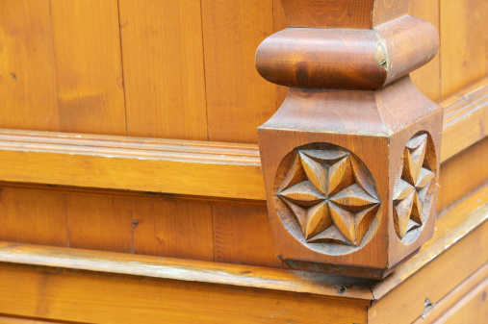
Q: Does the circular carved medallion near [326, 198] stretch wider than 8cm?
A: yes
Q: What is the longest measurement of the carved six-pointed star near [412, 186] (cm)? No need to be exact.
A: about 11cm
Q: Checking: how far is the circular carved medallion near [326, 198] from my camera right now (cm)? No need to be exact.
A: about 114cm
Q: How distant is the circular carved medallion near [326, 198] from the carved six-pointed star near [412, 186] (cm)? No need to be exact.
A: about 10cm
Q: Camera distance of the carved six-pointed star near [412, 186] (cm)? No need to be exact.
A: about 118cm
